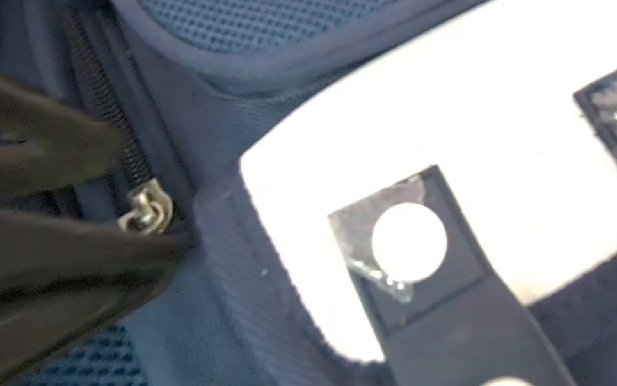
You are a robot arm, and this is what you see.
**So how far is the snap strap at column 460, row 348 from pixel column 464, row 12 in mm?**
~68 millimeters

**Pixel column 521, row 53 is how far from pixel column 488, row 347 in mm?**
~59 millimeters

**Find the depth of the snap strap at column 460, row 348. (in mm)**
~72 millimeters

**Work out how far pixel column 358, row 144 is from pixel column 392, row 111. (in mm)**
~10 millimeters

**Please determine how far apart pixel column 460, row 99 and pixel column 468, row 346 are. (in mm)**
~46 millimeters

